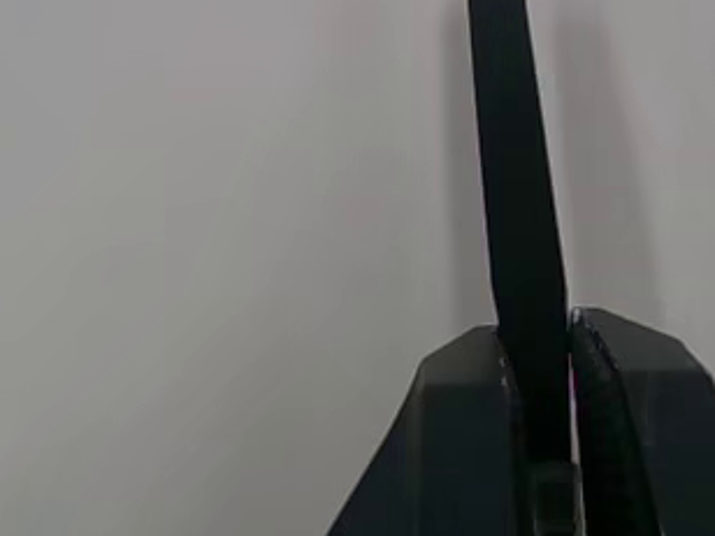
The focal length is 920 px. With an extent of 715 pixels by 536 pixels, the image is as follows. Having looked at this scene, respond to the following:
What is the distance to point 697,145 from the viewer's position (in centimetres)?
12.9

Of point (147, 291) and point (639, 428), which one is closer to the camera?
point (639, 428)

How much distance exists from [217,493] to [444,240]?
4.3 centimetres

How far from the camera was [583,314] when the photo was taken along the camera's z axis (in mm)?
97

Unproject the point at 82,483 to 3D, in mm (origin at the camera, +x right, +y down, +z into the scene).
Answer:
(-31, 25, 108)

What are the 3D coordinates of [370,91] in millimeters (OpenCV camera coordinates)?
(2, -27, 142)

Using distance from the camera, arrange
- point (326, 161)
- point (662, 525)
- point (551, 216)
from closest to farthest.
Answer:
point (662, 525) → point (551, 216) → point (326, 161)

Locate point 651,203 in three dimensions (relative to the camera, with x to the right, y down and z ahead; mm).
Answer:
(41, -9, 124)

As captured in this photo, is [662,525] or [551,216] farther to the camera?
[551,216]

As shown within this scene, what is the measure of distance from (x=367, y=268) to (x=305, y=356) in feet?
0.049

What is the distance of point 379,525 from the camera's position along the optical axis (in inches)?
2.63

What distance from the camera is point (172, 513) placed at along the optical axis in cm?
10.5

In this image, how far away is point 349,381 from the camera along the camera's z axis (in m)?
0.112

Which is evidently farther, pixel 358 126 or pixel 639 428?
pixel 358 126

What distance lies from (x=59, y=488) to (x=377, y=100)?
7.0 centimetres

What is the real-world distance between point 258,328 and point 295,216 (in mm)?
18

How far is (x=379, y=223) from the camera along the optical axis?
0.126 meters

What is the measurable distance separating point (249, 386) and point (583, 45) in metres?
0.077

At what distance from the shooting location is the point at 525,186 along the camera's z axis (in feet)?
0.361

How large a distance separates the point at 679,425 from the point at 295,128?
0.085m

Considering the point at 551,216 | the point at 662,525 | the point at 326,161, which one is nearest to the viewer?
the point at 662,525

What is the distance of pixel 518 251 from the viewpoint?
0.104 metres

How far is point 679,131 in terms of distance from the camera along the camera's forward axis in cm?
13.1
